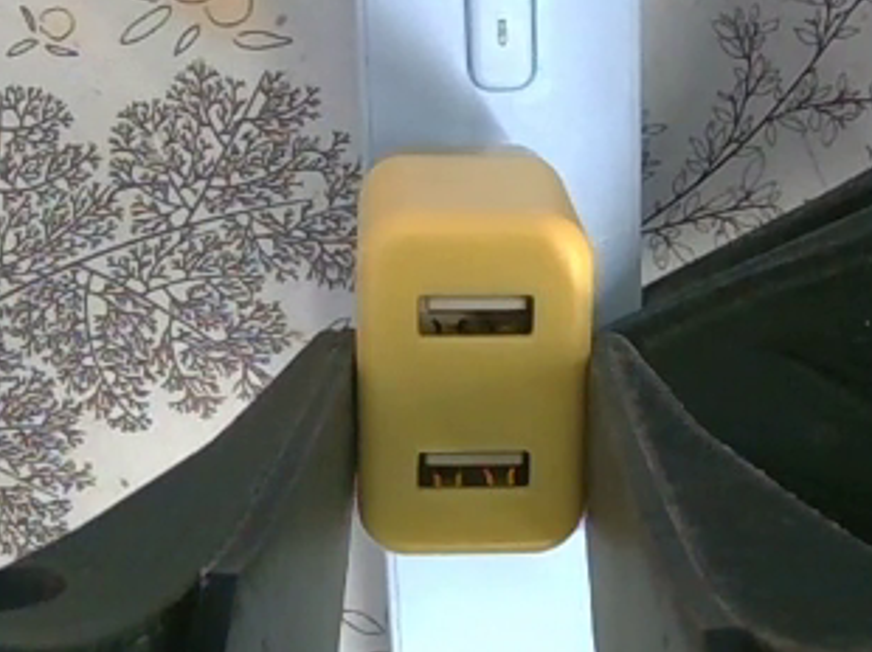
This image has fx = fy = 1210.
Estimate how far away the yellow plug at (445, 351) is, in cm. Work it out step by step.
Real size ~ 2.5 cm
Edge pixels: (358, 351), (589, 351)
Size in pixels = 589 - 358 = 231 px
Depth = focal length * real size / size in pixels = 1210 * 2.5 / 231 = 13.1 cm
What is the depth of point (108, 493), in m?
0.222
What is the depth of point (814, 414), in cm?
16.9
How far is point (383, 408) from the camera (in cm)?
13.1
